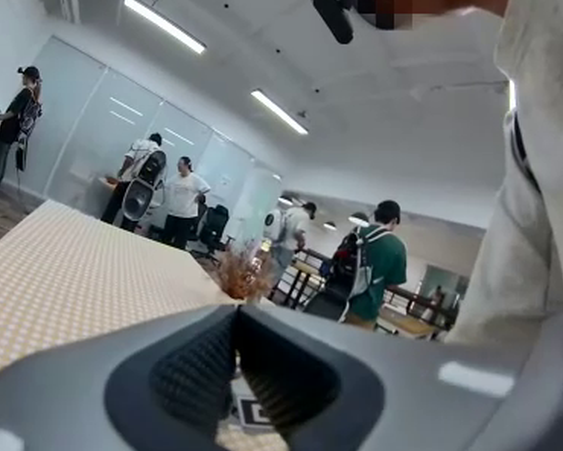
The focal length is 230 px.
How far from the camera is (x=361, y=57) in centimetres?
274.6

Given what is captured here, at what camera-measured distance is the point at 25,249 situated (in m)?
0.37

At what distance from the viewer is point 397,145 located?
3.85 meters

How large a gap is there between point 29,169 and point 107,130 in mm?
1398

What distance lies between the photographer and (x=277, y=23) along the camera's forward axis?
2531mm

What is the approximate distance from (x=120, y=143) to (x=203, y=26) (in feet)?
7.71

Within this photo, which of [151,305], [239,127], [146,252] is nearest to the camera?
[151,305]

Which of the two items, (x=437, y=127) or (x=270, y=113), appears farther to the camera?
(x=270, y=113)

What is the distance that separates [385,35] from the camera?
225.6cm

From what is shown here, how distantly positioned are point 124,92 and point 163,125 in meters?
0.88

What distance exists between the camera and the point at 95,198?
9.534ft

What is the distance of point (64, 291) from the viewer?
375 millimetres

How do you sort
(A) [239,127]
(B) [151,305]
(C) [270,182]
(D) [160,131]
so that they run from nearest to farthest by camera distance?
1. (B) [151,305]
2. (D) [160,131]
3. (A) [239,127]
4. (C) [270,182]

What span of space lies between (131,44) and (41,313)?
4258 millimetres

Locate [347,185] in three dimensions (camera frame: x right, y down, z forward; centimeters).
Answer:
(126.7, -73.9, 435.7)

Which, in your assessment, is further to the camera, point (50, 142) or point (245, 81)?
point (245, 81)

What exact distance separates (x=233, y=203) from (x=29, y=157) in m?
3.81

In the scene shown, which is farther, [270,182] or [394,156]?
[270,182]

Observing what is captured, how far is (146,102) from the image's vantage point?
3.00 metres

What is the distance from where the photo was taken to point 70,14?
60.54 inches

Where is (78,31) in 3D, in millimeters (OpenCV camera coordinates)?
(-2991, -2941, 1848)

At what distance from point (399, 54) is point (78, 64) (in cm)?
468.4

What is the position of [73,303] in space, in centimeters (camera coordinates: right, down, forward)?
(-43.2, 19.1, 36.7)
